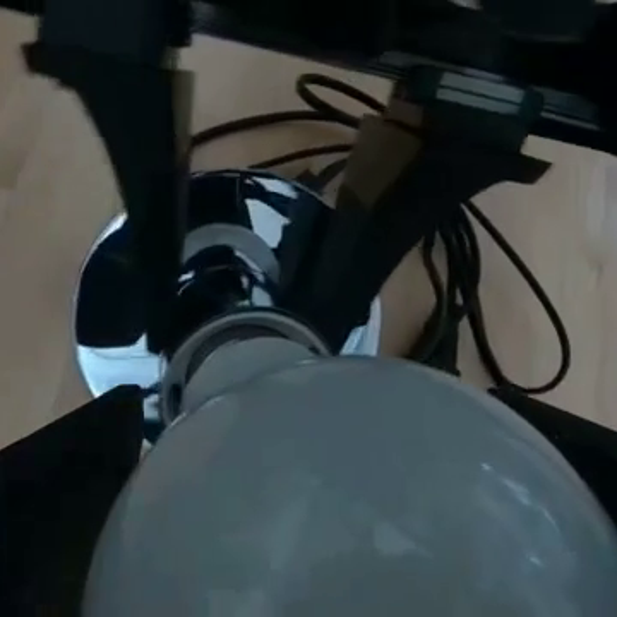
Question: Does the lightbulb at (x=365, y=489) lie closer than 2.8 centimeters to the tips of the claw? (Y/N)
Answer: N.

